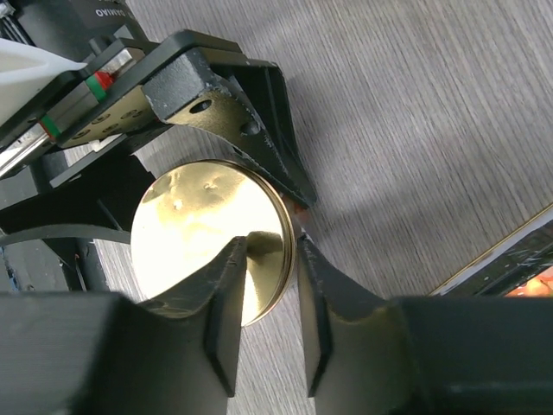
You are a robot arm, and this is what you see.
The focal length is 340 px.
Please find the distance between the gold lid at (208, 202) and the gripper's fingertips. 3.6 centimeters
